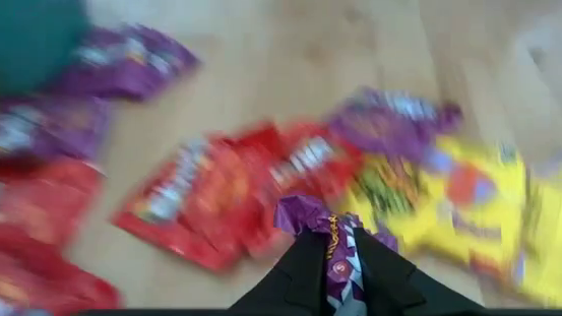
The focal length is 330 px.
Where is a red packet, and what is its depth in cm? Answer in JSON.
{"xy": [38, 198], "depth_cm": 16.8}
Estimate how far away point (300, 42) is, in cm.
29.5
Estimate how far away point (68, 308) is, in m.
0.135
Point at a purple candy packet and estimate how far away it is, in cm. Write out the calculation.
Location: (133, 60)
Edge pixels: (78, 58), (195, 67)
Apparent size = √((195 − 78)² + (67 − 58)²) = 117 px
True size ≈ 8.6 cm
Depth = focal length × true size / apparent size = 330 × 8.6 / 117 = 24.3 cm
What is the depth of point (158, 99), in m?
0.237
